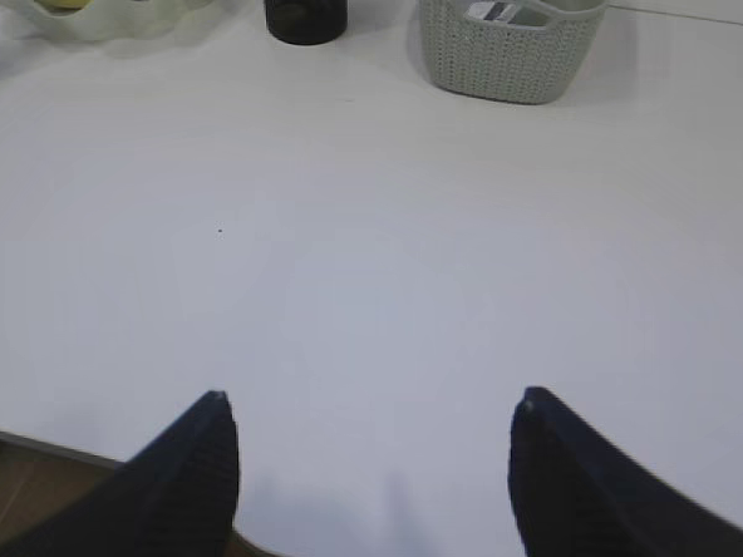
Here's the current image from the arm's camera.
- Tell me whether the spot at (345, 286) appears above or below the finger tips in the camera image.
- above
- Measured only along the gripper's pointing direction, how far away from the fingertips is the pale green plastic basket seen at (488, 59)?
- about 16.8 in
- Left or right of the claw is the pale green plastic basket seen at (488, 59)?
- right
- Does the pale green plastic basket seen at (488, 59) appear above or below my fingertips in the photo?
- above
